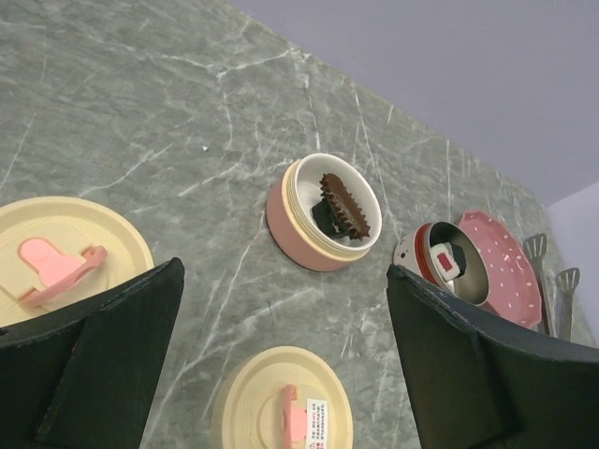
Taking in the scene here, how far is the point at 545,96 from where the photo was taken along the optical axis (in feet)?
2.084

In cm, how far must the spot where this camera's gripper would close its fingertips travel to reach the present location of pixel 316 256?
19.6

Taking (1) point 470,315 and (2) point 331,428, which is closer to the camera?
(1) point 470,315

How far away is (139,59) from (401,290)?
1.220 feet

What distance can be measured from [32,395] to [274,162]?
1.202 ft

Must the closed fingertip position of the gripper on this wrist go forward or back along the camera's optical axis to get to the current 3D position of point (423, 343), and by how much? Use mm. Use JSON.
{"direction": "back", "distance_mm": 44}

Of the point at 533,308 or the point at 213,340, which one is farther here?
the point at 533,308

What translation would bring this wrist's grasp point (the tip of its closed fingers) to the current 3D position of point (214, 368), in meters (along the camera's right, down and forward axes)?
(-0.058, 0.091, 0.131)

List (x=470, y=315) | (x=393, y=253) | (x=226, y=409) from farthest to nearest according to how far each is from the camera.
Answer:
(x=393, y=253)
(x=226, y=409)
(x=470, y=315)

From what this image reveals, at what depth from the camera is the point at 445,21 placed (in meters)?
0.533

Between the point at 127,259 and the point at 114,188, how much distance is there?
7.1cm

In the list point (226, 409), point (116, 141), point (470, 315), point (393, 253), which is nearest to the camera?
point (470, 315)

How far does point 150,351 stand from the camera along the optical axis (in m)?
0.118

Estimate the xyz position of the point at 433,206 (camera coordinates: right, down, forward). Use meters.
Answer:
(0.212, -0.032, 0.571)

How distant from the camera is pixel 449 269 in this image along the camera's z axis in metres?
0.416

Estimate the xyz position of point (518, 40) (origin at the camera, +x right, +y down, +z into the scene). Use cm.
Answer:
(33.7, -28.5, 55.3)

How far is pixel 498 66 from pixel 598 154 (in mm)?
350

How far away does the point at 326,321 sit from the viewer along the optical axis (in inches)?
14.09

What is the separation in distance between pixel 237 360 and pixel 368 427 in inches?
5.55

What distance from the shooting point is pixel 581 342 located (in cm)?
65.1

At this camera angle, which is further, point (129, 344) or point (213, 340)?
point (213, 340)

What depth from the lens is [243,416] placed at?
263 mm

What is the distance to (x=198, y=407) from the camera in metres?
0.261

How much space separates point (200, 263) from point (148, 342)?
198mm

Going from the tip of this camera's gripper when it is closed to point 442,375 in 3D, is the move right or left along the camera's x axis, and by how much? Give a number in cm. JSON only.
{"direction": "right", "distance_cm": 4.2}

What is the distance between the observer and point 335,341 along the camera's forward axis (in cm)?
35.3

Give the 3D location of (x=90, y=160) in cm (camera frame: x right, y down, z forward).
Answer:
(-17.1, -5.5, 29.9)
